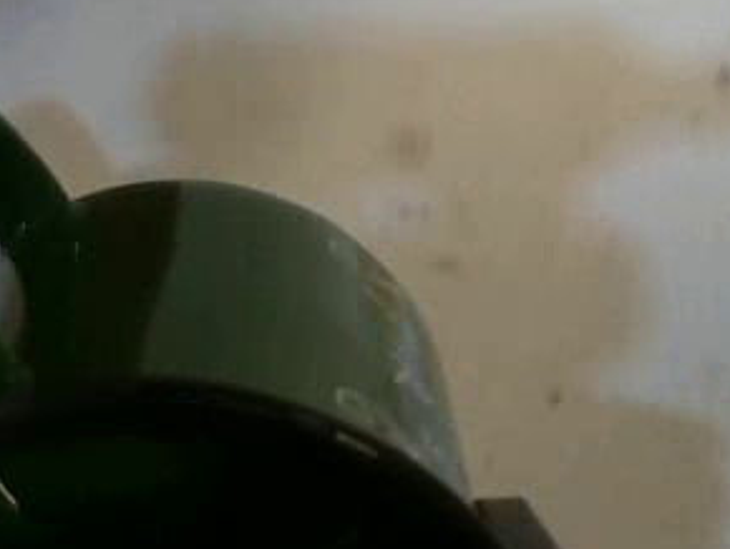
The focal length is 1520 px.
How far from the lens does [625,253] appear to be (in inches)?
12.50

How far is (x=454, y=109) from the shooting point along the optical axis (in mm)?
316

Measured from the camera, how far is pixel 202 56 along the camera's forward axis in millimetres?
320

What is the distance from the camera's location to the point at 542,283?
0.321 meters

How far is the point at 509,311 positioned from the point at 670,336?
0.032 m

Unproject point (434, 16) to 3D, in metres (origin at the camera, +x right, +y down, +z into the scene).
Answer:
(0.014, -0.052, 0.313)

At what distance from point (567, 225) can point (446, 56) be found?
0.042 m

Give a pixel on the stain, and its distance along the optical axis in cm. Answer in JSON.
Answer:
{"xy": [524, 222], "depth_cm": 31.9}

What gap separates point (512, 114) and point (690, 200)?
0.039 meters

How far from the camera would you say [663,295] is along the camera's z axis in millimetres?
318

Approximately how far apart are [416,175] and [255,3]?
0.049 metres

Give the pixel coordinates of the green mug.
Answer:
(247, 311)

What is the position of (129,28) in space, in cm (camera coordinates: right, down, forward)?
(-5.0, -5.2, 32.1)

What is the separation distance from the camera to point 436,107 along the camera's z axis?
12.45 inches

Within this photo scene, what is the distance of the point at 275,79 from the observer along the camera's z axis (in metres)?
0.319

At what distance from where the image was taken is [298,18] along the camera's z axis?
31.6cm
